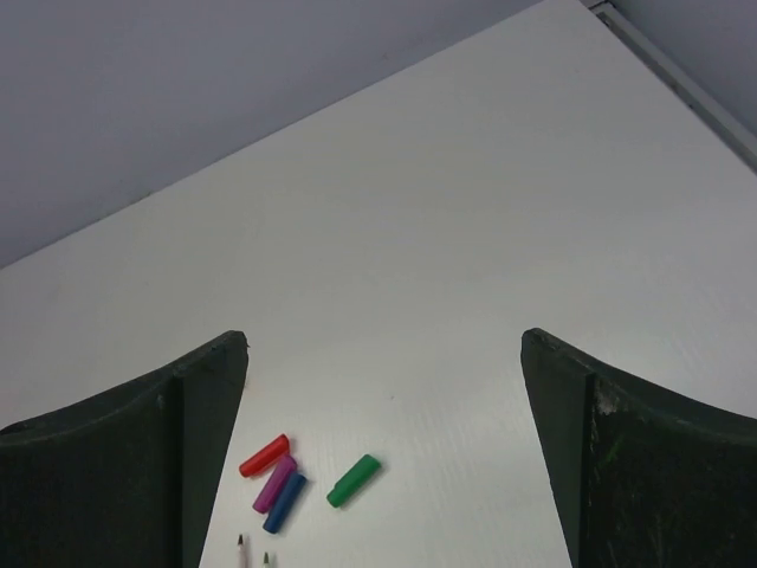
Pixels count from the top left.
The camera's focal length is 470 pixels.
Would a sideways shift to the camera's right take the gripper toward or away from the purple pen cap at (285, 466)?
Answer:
away from
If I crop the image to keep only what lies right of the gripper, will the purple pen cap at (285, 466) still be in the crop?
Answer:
no
